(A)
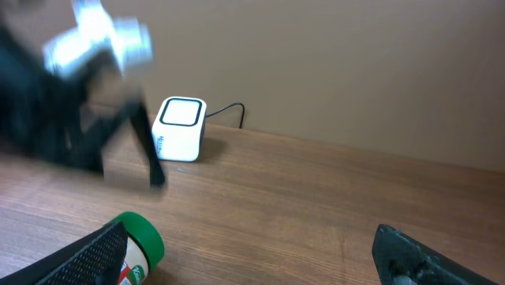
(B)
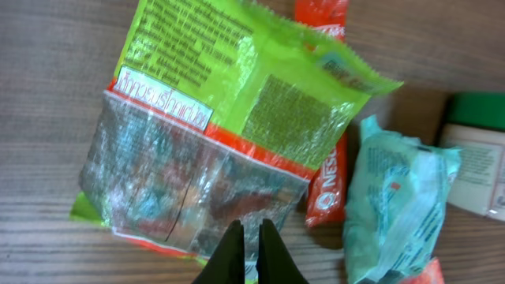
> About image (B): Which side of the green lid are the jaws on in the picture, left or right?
left
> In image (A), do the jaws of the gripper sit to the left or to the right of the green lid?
right
